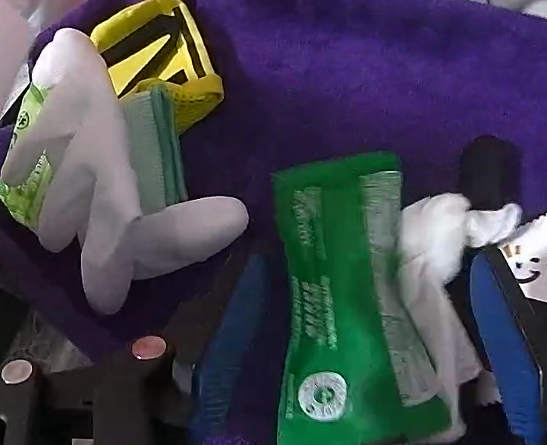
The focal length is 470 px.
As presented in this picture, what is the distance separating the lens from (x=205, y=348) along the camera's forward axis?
0.279ft

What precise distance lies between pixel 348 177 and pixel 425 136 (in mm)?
44

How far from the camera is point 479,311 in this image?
0.11 meters

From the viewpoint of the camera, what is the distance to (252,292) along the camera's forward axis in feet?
0.37

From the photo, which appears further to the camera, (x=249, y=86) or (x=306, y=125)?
(x=249, y=86)

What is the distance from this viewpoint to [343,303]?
0.533ft

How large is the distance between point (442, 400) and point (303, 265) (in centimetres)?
7.2

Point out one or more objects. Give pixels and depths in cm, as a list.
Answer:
- knotted white cloth (433, 238): 15.1 cm
- yellow-and-black strap (155, 46): 26.1 cm
- light green packet (21, 202): 22.1 cm
- green sachet (349, 305): 16.1 cm
- white glove (100, 153): 17.8 cm

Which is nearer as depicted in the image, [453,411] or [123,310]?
[453,411]

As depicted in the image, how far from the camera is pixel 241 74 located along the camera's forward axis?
250mm

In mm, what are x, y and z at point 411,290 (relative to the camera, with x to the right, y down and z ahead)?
(46, 24, 153)

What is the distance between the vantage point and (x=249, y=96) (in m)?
0.24

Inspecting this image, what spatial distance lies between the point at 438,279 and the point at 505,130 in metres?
0.08

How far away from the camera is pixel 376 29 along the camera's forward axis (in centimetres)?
21.9

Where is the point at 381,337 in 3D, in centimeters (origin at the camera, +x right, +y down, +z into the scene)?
(3.5, 3.9, 15.1)

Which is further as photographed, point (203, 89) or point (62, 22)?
point (62, 22)

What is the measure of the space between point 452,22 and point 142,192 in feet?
0.52

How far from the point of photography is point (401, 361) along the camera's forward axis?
144 mm
